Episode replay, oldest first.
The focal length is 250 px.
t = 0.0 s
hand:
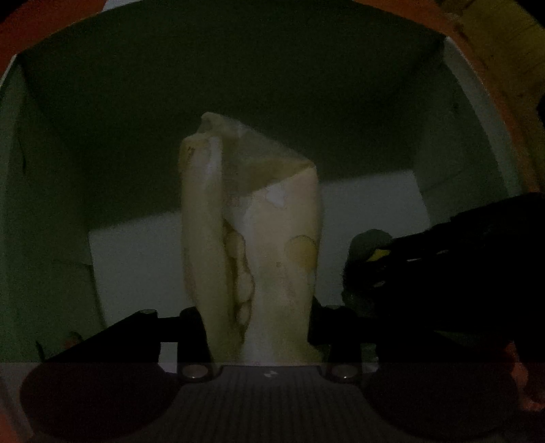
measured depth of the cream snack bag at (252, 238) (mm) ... 104
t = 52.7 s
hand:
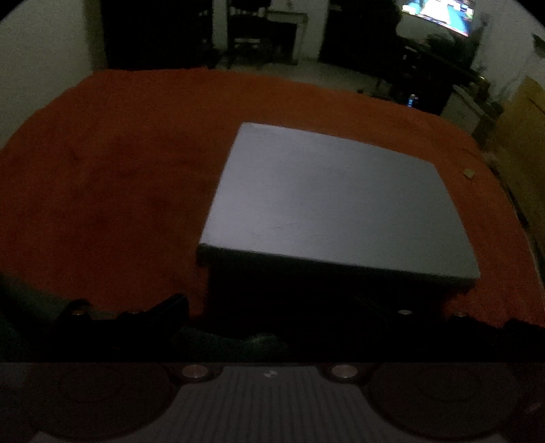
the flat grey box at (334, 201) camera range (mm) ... 293
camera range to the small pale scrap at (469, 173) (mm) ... 638
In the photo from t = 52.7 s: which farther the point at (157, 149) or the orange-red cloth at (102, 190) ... point at (157, 149)
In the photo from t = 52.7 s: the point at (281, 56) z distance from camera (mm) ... 2462
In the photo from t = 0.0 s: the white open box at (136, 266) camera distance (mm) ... 154
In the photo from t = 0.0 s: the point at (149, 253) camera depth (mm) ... 158
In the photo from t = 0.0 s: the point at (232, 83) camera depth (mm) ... 171
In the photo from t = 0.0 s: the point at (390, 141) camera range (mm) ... 220
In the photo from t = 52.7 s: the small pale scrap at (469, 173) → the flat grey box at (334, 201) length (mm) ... 703
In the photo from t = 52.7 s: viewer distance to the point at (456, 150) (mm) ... 723
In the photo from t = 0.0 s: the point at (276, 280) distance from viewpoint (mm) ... 101
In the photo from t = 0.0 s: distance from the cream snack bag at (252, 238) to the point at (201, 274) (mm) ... 26
